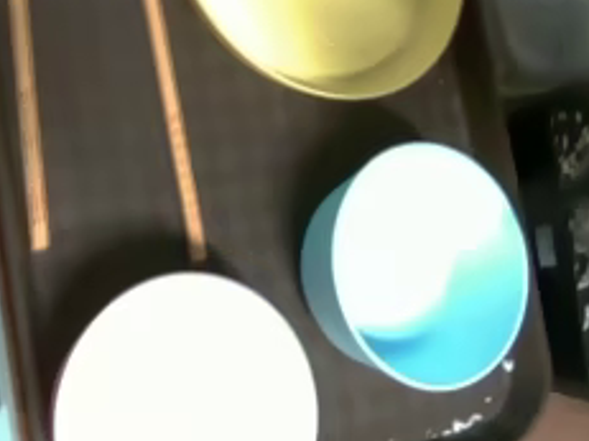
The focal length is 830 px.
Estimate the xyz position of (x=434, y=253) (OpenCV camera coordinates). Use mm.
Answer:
(72, 18, 471)

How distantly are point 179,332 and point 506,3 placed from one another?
303 millimetres

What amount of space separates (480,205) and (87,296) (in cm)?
20.9

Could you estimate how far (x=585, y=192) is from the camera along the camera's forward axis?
0.510 meters

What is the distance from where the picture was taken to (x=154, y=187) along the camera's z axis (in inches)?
15.52

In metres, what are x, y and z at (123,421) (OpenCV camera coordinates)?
(-0.077, 0.091, 0.367)

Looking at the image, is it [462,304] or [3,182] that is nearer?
[3,182]

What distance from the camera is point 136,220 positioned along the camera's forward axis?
387 mm

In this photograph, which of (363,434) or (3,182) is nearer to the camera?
(3,182)

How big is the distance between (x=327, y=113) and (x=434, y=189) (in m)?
0.068

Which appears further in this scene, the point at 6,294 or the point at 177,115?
the point at 177,115

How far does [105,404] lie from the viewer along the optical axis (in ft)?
1.186

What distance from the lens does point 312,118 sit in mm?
451

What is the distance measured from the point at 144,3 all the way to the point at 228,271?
0.139 meters

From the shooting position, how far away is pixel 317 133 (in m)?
0.452

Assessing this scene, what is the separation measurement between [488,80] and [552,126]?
4.5 centimetres

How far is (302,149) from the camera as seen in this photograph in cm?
44.5

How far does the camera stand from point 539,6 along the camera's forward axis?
0.540 meters

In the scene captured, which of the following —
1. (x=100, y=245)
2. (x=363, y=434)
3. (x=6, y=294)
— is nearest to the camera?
(x=6, y=294)

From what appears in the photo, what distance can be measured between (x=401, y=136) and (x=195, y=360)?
0.185 m

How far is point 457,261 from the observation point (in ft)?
1.539

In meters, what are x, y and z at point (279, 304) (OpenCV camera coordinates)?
(-0.009, 0.042, 0.424)

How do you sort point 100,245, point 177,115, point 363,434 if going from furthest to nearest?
point 363,434, point 177,115, point 100,245
